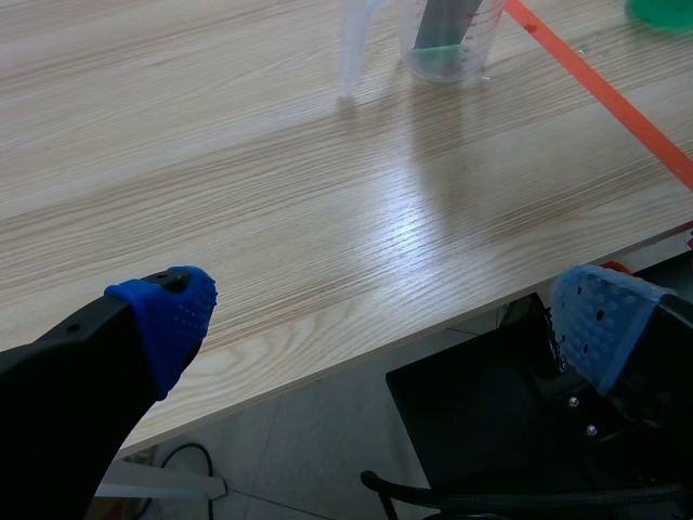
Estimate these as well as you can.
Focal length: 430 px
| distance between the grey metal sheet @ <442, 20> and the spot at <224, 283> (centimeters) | 24.1 |
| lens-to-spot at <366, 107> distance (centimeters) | 34.9 |
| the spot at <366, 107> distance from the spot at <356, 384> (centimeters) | 66.7 |
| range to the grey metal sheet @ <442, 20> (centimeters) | 30.3 |
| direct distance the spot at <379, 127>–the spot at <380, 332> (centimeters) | 17.1 |
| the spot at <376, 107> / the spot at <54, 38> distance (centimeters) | 34.7 |
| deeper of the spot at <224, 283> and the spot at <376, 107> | spot at <376, 107> |
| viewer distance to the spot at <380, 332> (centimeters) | 25.8 |
